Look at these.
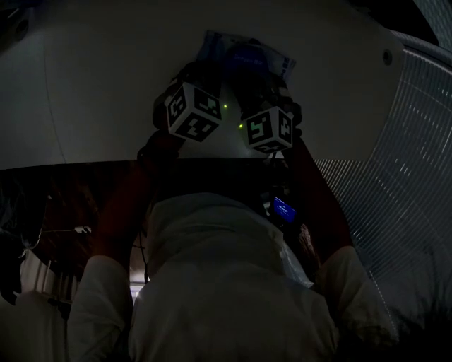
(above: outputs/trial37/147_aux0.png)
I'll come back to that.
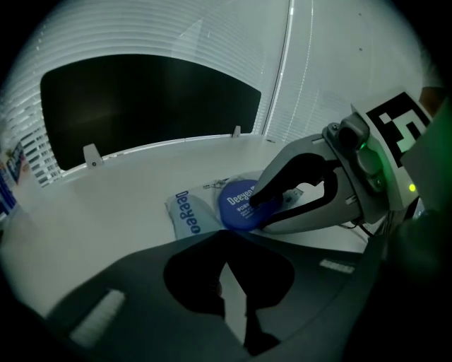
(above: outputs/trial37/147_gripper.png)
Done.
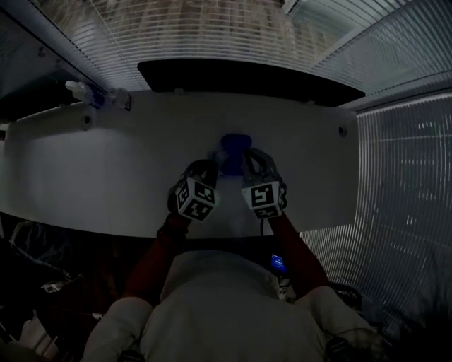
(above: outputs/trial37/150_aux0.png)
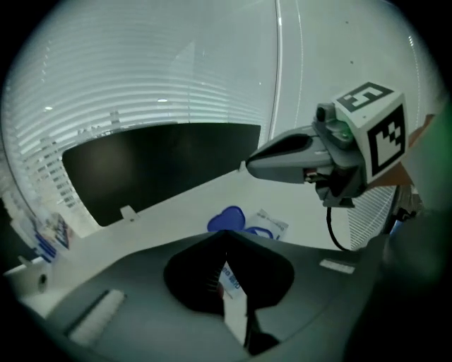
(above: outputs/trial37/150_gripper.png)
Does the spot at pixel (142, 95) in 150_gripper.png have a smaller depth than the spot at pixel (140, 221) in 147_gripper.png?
no
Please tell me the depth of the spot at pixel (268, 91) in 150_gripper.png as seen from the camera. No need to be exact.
0.53 metres
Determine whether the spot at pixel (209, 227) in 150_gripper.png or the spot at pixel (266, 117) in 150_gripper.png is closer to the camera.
the spot at pixel (209, 227) in 150_gripper.png
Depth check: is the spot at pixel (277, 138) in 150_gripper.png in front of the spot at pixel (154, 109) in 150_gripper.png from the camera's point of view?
yes
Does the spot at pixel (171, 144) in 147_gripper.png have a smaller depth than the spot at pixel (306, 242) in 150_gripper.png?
no
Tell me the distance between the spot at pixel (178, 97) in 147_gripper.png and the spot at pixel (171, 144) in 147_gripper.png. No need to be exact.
0.14 metres
